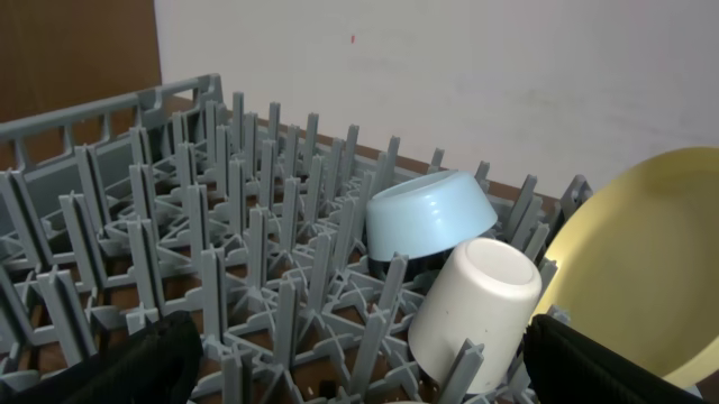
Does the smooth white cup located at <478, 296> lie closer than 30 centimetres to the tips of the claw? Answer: yes
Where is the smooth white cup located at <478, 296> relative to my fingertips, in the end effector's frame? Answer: right: 6.8 centimetres, down: 7.1 centimetres and forward: 9.7 centimetres
